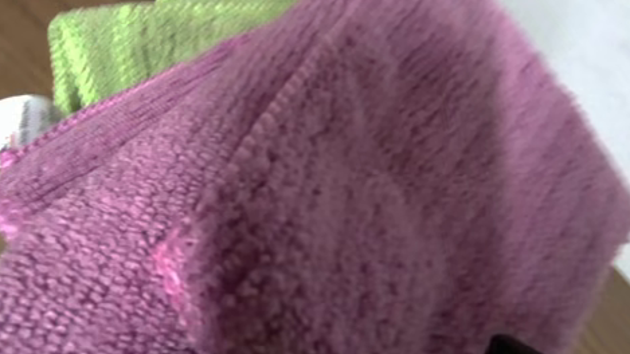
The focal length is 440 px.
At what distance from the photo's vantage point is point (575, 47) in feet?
0.842

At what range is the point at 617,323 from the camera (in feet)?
0.962

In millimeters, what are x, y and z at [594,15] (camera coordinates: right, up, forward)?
(143, 83, 243)

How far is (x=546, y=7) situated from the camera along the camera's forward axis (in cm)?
25.2

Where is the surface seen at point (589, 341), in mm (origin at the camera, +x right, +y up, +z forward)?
(169, -102, 279)

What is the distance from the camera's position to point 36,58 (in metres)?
0.185

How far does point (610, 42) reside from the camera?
0.806 ft

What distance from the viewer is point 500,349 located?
9.0 centimetres

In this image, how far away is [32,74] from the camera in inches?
7.21

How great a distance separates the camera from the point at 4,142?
104mm

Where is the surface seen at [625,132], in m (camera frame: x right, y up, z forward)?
(0.178, 0.025, 0.270)

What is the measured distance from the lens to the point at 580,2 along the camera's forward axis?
0.793 ft
